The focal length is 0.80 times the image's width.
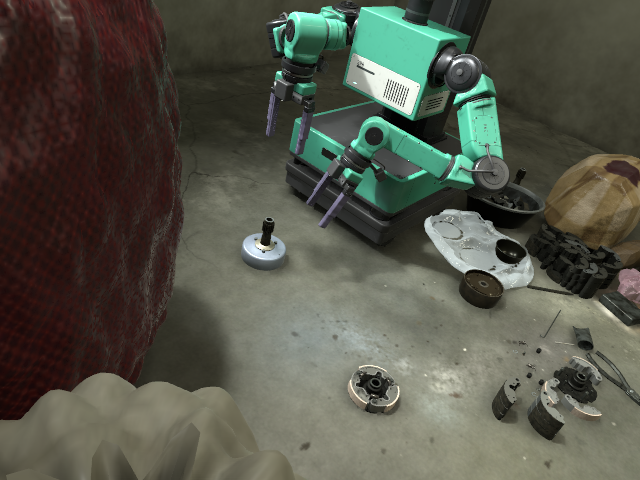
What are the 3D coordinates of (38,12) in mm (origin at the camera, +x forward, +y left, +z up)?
(455, 249, 201)

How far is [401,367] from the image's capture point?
112.5 centimetres

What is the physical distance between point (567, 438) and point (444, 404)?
26.4 cm

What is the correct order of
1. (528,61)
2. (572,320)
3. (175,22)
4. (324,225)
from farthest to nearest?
(528,61)
(175,22)
(572,320)
(324,225)

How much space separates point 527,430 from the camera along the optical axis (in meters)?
1.059

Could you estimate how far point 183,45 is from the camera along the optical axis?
2.147 metres

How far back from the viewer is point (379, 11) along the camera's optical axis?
1.321 meters

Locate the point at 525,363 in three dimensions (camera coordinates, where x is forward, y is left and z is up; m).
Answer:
(1.219, -0.488, -0.293)

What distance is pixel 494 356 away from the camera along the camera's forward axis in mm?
1216

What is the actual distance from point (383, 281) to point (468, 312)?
232 mm

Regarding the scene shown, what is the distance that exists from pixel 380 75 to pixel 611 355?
0.933 metres

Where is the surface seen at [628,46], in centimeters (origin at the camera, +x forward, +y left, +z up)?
(236.7, -142.3, 89.2)

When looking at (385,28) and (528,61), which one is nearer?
(385,28)

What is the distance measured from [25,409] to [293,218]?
3.277 ft

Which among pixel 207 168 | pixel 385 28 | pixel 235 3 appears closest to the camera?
pixel 385 28

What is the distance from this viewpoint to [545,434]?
1048 mm

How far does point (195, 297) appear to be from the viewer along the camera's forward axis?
3.819ft

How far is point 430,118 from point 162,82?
0.993 metres

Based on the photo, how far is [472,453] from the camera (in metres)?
0.987

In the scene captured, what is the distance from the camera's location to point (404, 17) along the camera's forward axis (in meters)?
1.304

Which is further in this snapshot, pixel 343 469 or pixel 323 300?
pixel 323 300

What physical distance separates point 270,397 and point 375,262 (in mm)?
548

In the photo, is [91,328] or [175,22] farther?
[175,22]
